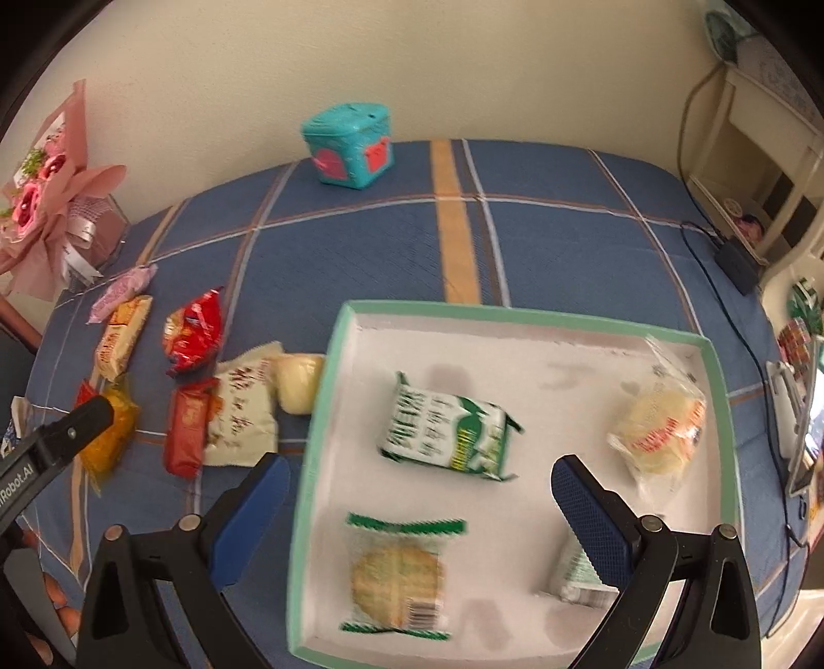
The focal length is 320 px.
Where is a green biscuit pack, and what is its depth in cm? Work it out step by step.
Position in the image: (448, 433)
Edge pixels: (443, 468), (462, 396)
Size in pixels = √((462 - 443)² + (468 - 396)²) = 74 px
Real size ≈ 4.0 cm
Distance = focal length × real size / size in pixels = 320 × 4.0 / 74 = 17.3 cm
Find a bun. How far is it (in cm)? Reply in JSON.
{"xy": [659, 427], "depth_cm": 13.2}
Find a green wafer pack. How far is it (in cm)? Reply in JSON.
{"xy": [577, 571], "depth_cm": 12.6}
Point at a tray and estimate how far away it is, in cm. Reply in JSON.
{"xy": [330, 412], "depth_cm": 18.5}
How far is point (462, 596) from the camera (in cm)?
14.7
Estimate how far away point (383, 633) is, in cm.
13.0
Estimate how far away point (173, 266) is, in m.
0.28
